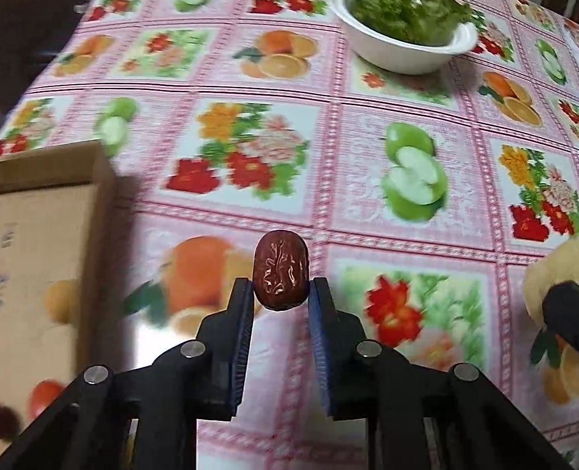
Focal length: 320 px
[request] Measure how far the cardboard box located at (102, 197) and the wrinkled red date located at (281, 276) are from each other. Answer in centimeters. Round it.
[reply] 13 cm or so.
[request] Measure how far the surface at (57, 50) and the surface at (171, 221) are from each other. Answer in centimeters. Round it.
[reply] 119 cm or so.
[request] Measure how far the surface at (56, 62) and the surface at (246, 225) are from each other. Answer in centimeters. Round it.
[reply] 36 cm or so.
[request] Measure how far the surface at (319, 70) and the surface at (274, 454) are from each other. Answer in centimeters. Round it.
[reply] 29 cm or so.
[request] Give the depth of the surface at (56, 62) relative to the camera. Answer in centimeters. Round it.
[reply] Roughly 29 cm.
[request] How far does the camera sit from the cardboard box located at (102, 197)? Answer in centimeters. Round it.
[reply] It's about 18 cm away.
